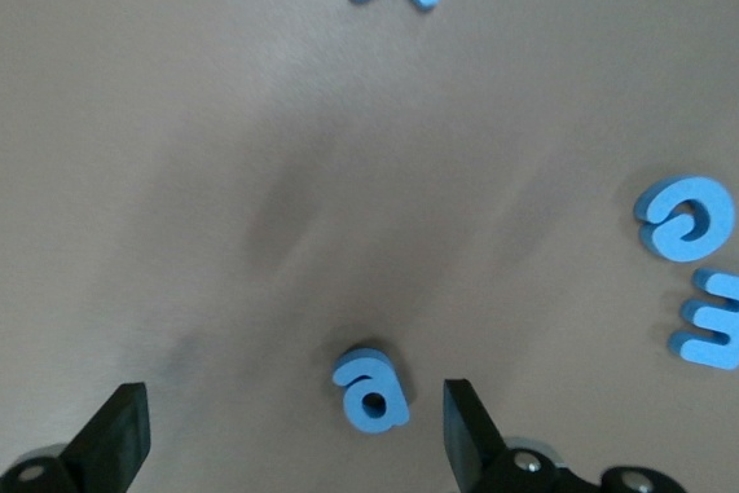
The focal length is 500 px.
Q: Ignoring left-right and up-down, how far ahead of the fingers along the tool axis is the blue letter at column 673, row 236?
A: 0.024 m along the approach axis.
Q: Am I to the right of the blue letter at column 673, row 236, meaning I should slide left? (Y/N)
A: N
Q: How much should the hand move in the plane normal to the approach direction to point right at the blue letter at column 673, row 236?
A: Go 0.138 m right and 0.046 m up.
